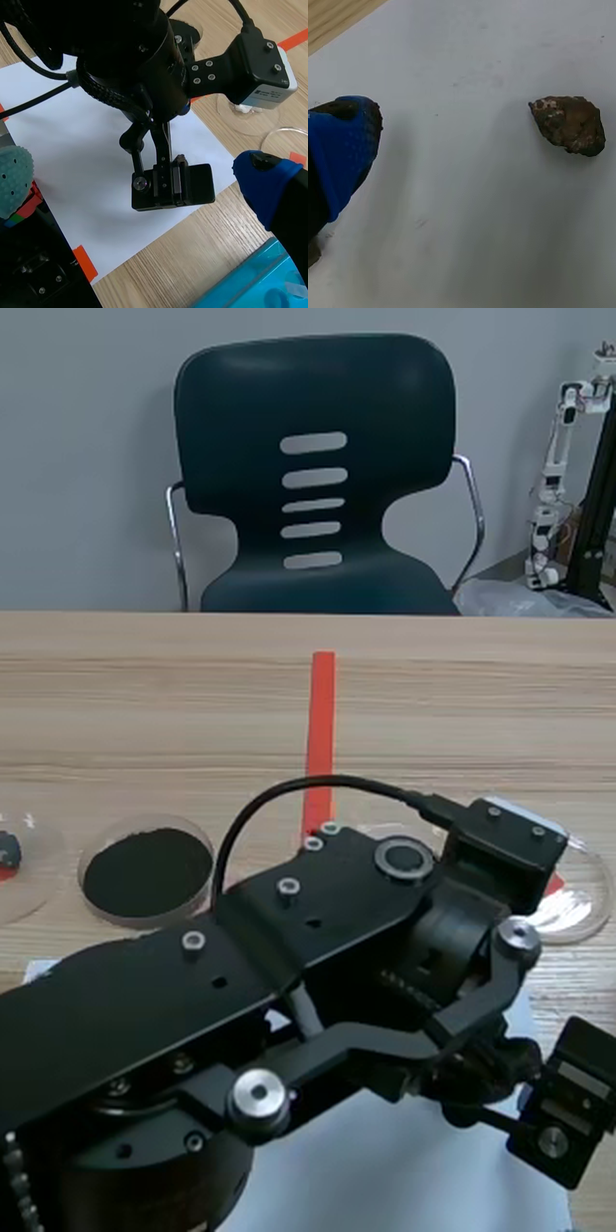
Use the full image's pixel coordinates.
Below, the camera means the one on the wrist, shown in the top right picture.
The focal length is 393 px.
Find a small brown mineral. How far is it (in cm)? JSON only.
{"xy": [569, 123], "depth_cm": 12.1}
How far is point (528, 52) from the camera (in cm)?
13.4
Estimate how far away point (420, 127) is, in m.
0.141
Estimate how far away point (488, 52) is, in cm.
13.4
